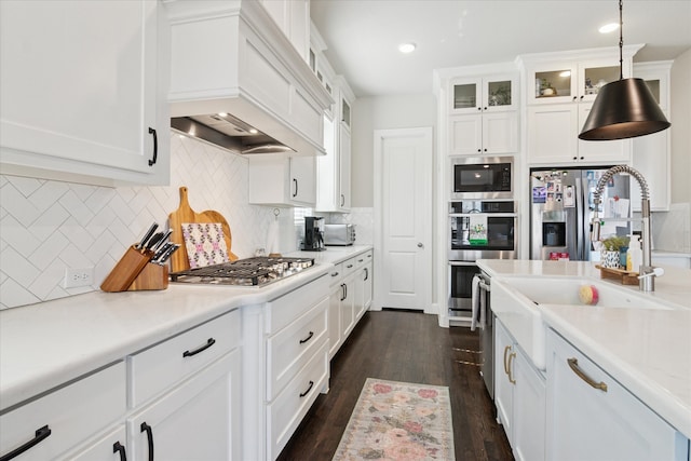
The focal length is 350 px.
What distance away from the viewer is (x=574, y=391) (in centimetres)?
97

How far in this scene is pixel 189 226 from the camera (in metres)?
1.91

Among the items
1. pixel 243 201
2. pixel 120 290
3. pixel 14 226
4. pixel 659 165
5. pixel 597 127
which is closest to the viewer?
pixel 14 226

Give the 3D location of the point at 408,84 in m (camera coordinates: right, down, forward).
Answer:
(0.80, -1.85, 4.38)

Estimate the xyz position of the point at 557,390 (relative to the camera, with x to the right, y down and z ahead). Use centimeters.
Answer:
(67, 51, 110)

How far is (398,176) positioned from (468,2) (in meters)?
2.28

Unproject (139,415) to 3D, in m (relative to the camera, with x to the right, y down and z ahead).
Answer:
(-0.54, 0.48, 0.91)

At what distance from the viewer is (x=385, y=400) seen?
232 cm

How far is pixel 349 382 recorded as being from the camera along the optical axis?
102 inches

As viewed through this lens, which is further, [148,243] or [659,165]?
[659,165]

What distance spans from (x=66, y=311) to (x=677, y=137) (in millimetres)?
5262

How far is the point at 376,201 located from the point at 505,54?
222cm

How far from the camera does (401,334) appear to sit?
3.74 m

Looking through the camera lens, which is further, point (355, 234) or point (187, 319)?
point (355, 234)

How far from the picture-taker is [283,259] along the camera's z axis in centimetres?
234

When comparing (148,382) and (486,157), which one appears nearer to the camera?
(148,382)

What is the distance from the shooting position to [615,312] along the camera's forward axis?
1.05 m

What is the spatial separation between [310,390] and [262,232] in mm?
1292

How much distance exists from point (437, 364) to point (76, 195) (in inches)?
108

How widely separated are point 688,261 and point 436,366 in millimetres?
2773

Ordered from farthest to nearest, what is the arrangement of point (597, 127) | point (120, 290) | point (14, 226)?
point (597, 127), point (120, 290), point (14, 226)

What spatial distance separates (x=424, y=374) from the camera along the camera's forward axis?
108 inches

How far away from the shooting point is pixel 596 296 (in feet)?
5.58
